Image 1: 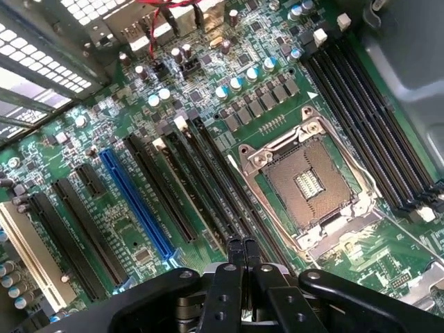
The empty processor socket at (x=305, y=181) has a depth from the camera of 8 in.
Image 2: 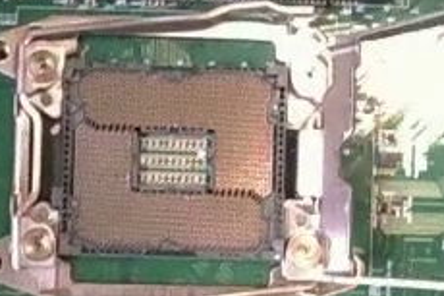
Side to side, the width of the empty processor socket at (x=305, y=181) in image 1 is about 2 in.
